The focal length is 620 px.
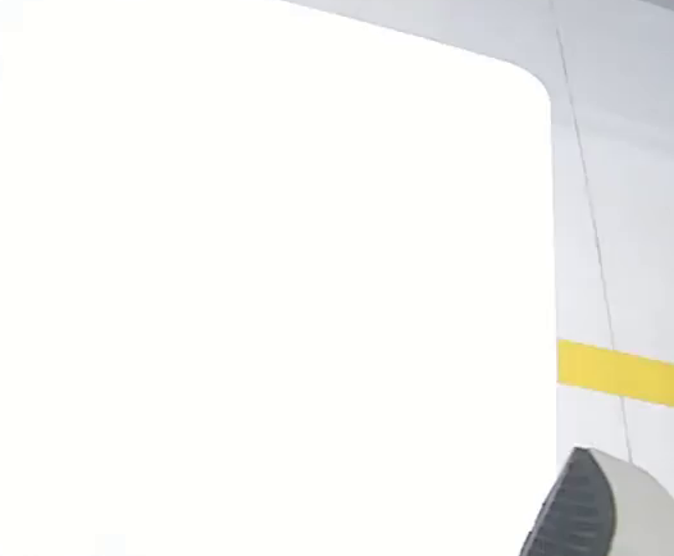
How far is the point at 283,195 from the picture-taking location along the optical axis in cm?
34.2

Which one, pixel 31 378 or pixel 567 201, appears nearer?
pixel 31 378

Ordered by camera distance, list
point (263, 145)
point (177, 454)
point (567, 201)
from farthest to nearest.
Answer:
point (567, 201), point (263, 145), point (177, 454)

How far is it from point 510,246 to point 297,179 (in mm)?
119

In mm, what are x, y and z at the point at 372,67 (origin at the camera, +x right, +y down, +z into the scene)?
(20, -130, 429)

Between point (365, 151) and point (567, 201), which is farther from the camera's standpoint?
point (567, 201)

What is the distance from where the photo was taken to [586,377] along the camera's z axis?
3.657 feet

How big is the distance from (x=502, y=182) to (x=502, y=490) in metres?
0.190

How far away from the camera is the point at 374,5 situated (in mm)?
1756

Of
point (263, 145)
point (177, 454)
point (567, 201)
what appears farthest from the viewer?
point (567, 201)

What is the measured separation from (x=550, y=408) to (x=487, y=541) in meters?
0.075

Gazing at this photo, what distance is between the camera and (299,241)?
32.3 centimetres

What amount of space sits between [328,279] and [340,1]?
1.592 m

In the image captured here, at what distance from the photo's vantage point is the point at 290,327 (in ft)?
0.949

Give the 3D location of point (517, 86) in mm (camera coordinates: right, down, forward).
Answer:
(115, -121, 447)

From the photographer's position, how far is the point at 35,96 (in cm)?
35.7

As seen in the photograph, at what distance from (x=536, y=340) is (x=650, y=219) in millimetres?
1272

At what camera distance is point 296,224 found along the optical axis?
1.083 ft

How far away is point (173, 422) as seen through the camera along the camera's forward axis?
248 millimetres

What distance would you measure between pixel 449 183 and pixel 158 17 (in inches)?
8.51

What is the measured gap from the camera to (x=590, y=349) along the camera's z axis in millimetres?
1158

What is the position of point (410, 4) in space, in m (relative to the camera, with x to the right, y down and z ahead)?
(0.180, -0.691, 1.784)

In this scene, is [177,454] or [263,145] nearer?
[177,454]
